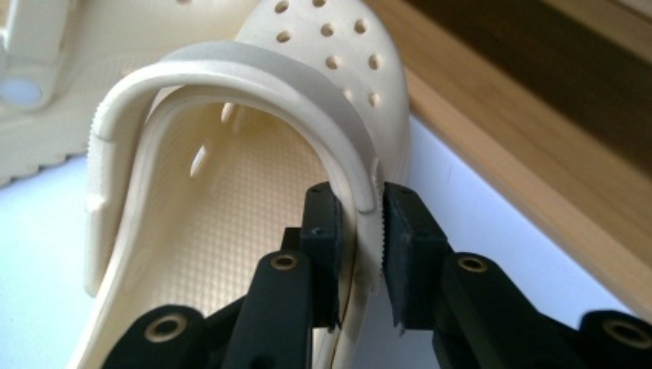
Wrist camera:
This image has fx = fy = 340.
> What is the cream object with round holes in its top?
A clog-style shoe
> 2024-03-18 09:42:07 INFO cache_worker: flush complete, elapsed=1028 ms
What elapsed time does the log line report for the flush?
1028 ms
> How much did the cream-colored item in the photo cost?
The photo doesn't show its price, so I can't tell.
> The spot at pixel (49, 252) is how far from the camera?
18.2 centimeters.
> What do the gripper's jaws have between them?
The jaws are closed around the side edge and strap of a cream-colored clog.
